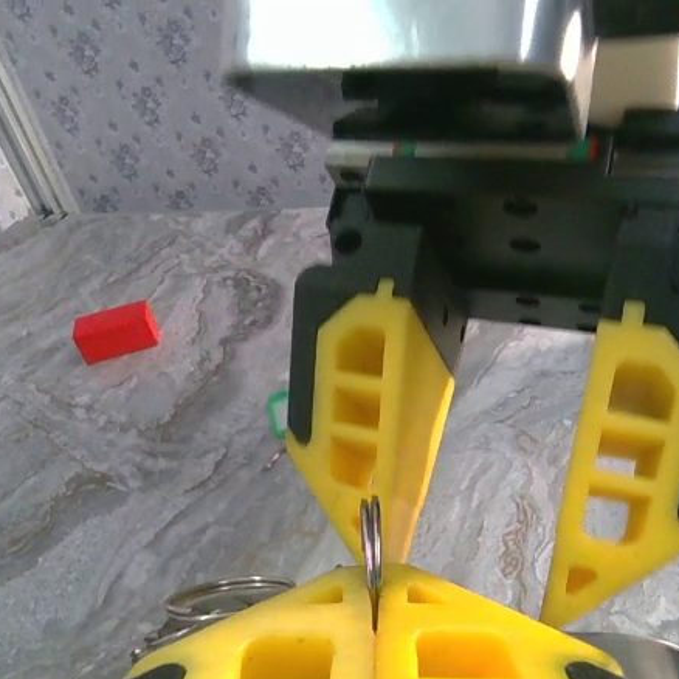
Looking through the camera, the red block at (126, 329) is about 48.9 cm away.
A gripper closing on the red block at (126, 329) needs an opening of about 3.9 cm.
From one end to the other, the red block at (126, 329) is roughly 6.5 cm.
